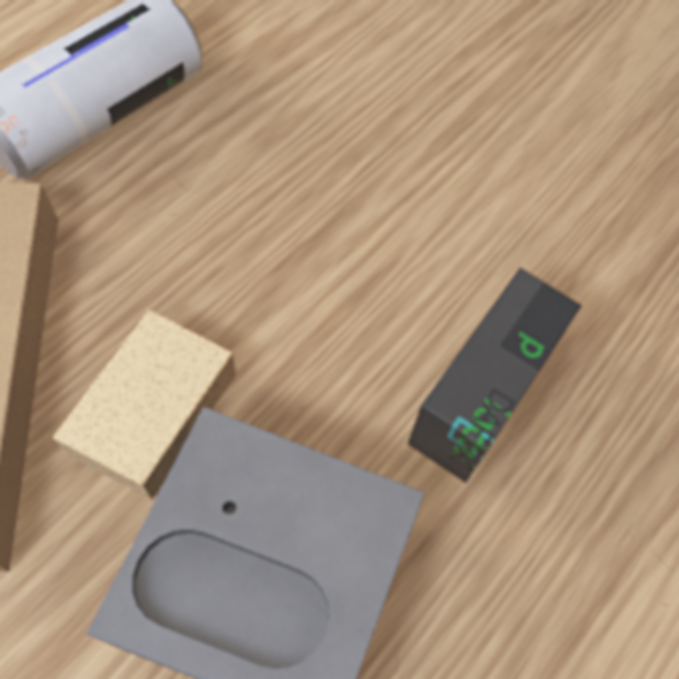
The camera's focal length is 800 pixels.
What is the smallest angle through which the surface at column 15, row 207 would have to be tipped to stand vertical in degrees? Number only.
90

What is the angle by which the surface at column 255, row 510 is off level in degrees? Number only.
0

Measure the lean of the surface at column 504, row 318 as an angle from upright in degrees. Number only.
90

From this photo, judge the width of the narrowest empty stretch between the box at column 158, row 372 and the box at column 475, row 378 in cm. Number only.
10.1

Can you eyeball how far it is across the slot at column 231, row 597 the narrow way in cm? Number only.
4.2

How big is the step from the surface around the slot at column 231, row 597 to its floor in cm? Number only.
0.9

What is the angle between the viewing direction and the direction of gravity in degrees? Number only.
27

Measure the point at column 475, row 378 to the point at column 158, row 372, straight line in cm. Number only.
16.0

